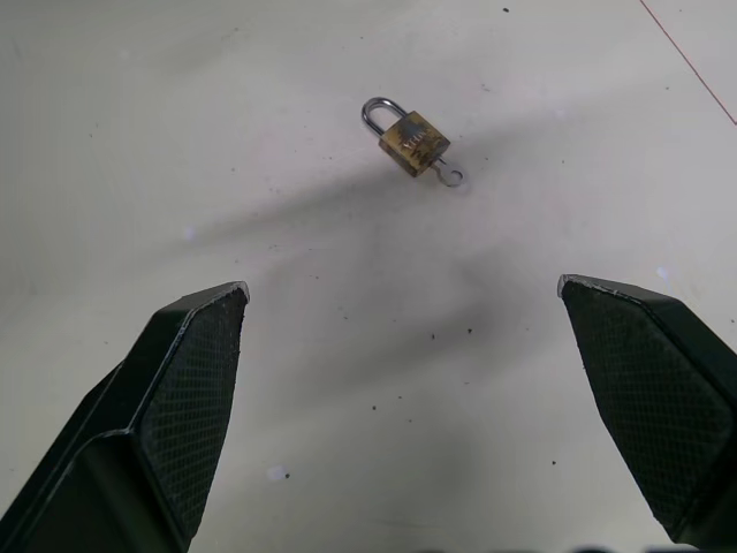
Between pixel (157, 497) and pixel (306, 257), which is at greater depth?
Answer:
pixel (306, 257)
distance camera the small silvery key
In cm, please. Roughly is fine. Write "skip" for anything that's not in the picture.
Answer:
20
